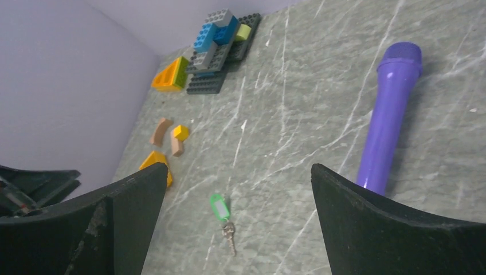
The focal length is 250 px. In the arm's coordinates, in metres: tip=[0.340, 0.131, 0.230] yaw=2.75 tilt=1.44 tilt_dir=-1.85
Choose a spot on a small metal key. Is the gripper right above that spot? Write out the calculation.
Small metal key: at (228, 227)
Spot straight below the gripper: (358, 223)
Offset right in the picture: about -0.209 m
Offset up in the picture: about 0.018 m
Picture right, in the arm's axes = (cos(yaw), sin(yaw)) = (cos(2.75), sin(2.75)) = (-0.924, 0.382)
Picture up, in the arm's axes = (-sin(yaw), cos(yaw)) = (-0.382, -0.924)
Move = offset right * picture right + offset up * picture up = -0.209 * (-0.924, 0.382) + 0.018 * (-0.382, -0.924) = (0.186, -0.096) m
Goal = tip + move = (0.340, 0.131) + (0.186, -0.096) = (0.526, 0.035) m
Distance to move = sqrt(0.186^2 + (-0.096)^2) = 0.209 m
Lined up (within 0.02 m)? 0.209 >= 0.02, so no
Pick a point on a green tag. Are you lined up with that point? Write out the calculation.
Green tag: at (216, 200)
Spot straight below the gripper: (358, 223)
Offset right in the picture: about -0.219 m
Offset up in the picture: about 0.060 m
Picture right, in the arm's axes = (cos(yaw), sin(yaw)) = (cos(2.75), sin(2.75)) = (-0.924, 0.382)
Picture up, in the arm's axes = (-sin(yaw), cos(yaw)) = (-0.382, -0.924)
Move = offset right * picture right + offset up * picture up = -0.219 * (-0.924, 0.382) + 0.060 * (-0.382, -0.924) = (0.179, -0.139) m
Goal = tip + move = (0.340, 0.131) + (0.179, -0.139) = (0.519, -0.008) m
Distance to move = sqrt(0.179^2 + (-0.139)^2) = 0.227 m
Lined up (within 0.02 m)? 0.227 >= 0.02, so no
